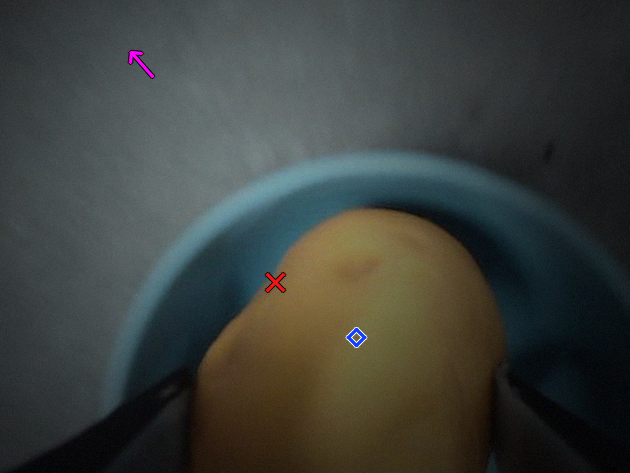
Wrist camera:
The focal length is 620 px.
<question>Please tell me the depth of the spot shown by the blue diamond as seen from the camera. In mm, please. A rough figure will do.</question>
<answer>106</answer>
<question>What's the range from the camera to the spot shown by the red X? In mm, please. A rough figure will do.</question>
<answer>124</answer>
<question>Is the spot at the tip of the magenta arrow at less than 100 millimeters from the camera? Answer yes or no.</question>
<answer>no</answer>
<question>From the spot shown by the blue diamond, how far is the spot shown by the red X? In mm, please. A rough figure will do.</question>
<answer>25</answer>
